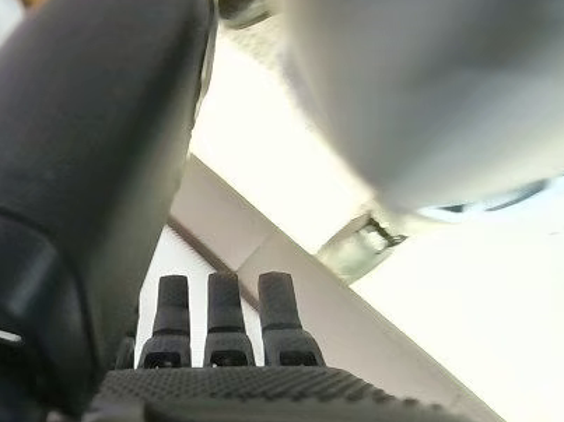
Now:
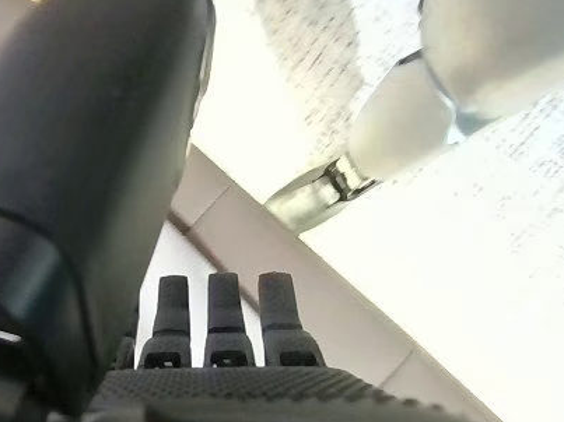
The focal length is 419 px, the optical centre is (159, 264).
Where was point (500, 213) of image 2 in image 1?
[552, 243]
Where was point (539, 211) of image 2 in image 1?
out of view
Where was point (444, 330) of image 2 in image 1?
[500, 363]
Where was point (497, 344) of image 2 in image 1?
[558, 377]
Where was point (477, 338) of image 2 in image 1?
[537, 371]
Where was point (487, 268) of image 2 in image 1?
[543, 300]
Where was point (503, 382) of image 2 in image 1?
out of view
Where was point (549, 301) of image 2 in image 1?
out of view
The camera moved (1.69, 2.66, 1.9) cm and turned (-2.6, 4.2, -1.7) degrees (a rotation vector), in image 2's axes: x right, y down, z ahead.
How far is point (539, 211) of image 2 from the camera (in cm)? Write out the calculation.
In image 1: out of view, so can't triangulate
Depth ≈ 47.7 cm
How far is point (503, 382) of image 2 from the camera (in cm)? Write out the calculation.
In image 1: out of view, so can't triangulate
Depth ≈ 52.1 cm
